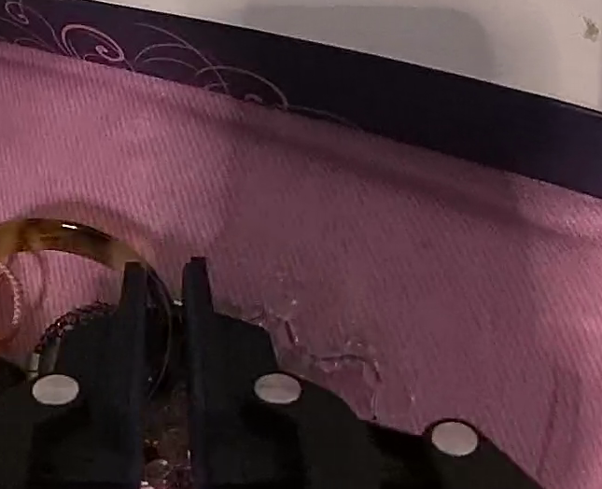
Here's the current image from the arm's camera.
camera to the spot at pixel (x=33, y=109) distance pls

15.8 centimetres

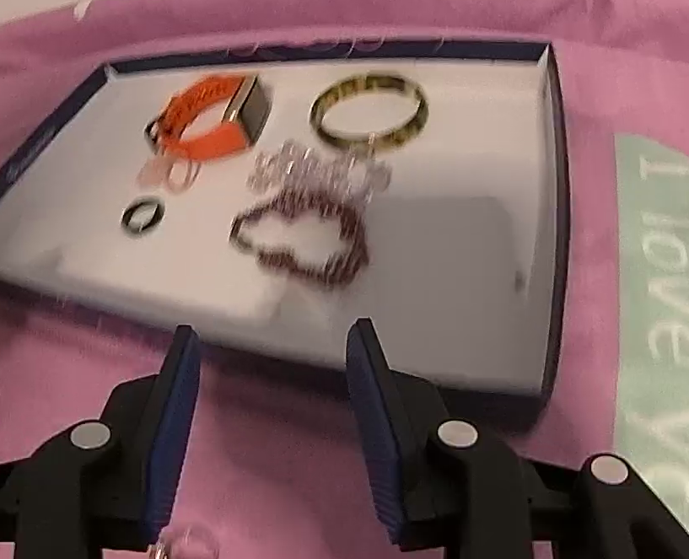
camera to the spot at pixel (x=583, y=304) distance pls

17.8 centimetres

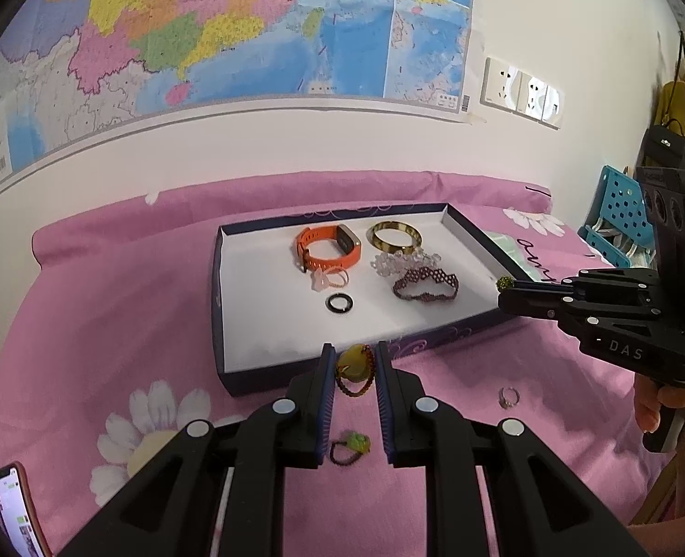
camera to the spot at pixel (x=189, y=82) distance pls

25.3 centimetres

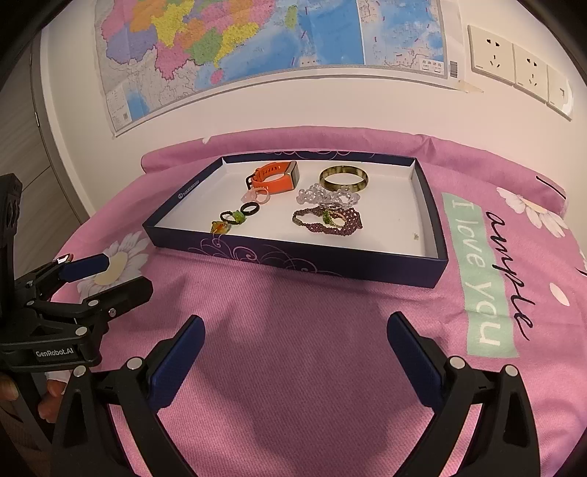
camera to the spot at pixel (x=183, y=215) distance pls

26.0 centimetres

